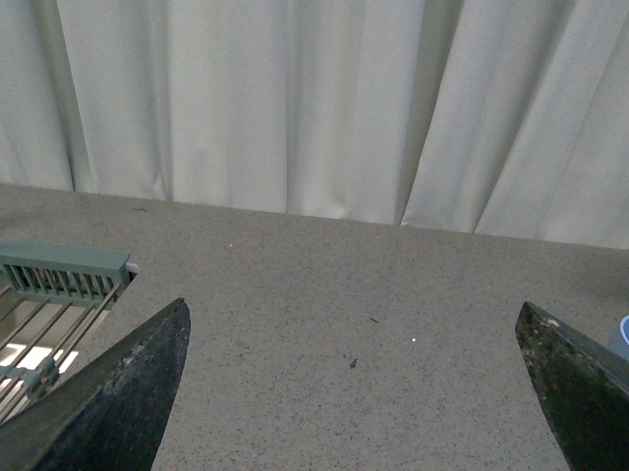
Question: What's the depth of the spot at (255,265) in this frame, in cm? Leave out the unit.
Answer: 56

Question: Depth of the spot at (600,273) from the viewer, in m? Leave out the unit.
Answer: 0.60

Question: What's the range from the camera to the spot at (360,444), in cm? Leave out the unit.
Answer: 35

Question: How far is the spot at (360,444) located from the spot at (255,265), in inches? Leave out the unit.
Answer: 11

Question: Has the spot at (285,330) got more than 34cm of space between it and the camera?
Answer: Yes.

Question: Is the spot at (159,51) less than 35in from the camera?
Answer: Yes.

